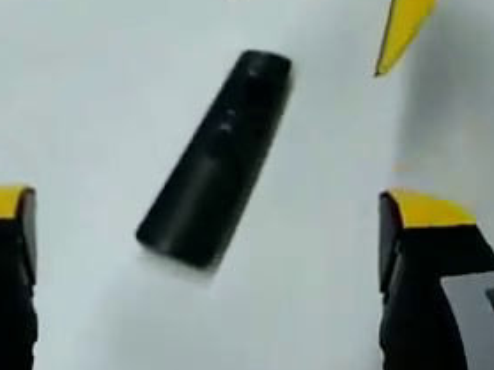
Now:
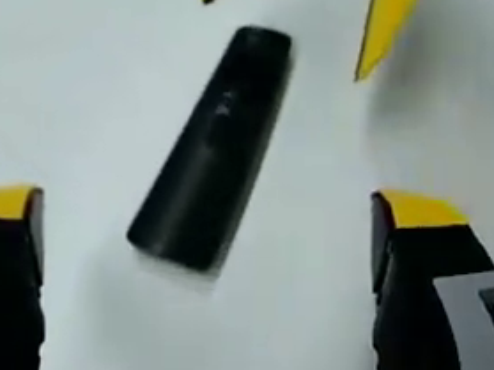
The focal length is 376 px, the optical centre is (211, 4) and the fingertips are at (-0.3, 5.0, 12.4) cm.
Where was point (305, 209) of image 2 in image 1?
[303, 215]
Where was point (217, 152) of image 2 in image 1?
[219, 163]
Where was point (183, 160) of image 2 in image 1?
[188, 170]
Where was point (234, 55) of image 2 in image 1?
[238, 77]
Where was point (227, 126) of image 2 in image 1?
[229, 140]
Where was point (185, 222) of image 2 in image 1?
[189, 223]
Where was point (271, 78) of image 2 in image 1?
[270, 99]
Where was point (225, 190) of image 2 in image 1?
[226, 196]
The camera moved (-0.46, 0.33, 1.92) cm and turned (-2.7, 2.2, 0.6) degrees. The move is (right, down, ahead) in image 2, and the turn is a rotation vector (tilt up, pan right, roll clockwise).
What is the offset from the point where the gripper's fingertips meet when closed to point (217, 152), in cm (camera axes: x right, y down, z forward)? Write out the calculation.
Same point in image 1: (219, 163)
Lens distortion: too large to triangulate
Depth by eye ~ 16.4 cm
Right of the camera ~ 0.3 cm
Down from the camera ~ 6.8 cm
From the fingertips = (right, down, depth) - fingertips = (0.3, 6.8, 16.4) - (-0.3, 5.0, 12.4) = (0.6, 1.8, 4.0) cm
Would closing now pinch that exact spot? no
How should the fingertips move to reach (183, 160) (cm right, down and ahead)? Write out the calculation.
Same point in image 1: (188, 170)
Lens distortion: too large to triangulate
Depth by eye ~ 16.1 cm
Right of the camera ~ -1.3 cm
Down from the camera ~ 7.1 cm
From the fingertips = (right, down, depth) - fingertips = (-1.3, 7.1, 16.1) - (-0.3, 5.0, 12.4) = (-1.0, 2.1, 3.7) cm
Would closing now pinch that exact spot? no
